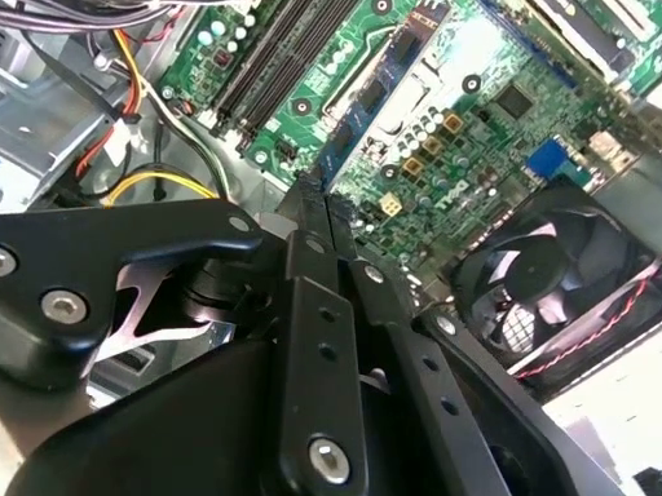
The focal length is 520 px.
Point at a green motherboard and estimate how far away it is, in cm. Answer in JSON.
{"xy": [495, 107], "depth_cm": 32.1}
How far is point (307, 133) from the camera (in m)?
0.334
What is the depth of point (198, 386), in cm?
7.4
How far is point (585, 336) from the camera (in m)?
0.231
